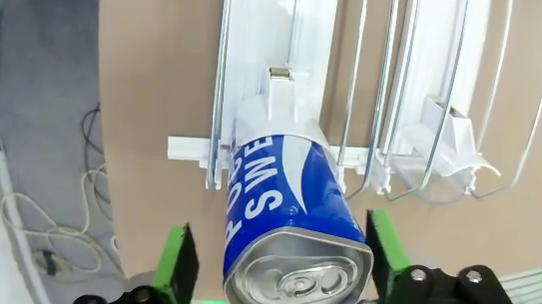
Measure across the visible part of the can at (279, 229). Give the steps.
True span: about 5.0 cm
Edge pixels: (225, 227), (363, 234)
Apparent span = sqrt((363 - 225)^2 + (234 - 227)^2) = 138 px
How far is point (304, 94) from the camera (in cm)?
23.2
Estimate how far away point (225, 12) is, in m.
0.21
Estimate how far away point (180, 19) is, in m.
0.21
